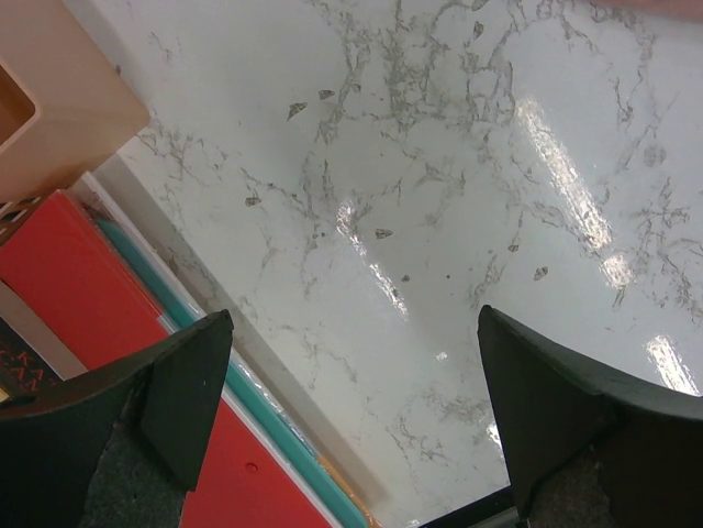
1. Would a robot that believes the red plastic folder @ (59, 264) is further left than the bare marble @ (377, 169) in this view be mistaken?
no
2. To tow the bare marble @ (377, 169) farther from the red plastic folder @ (59, 264), which way should the robot drag it, left or right?
right
3. What sign is the peach plastic compartment organiser @ (69, 110)'s horizontal offset from centre if leftward counts as positive, positive or negative?
positive
4. If one sentence says the peach plastic compartment organiser @ (69, 110) is not left of centre and another says the peach plastic compartment organiser @ (69, 110) is not right of centre, which sentence is correct, the second or the first?
the second
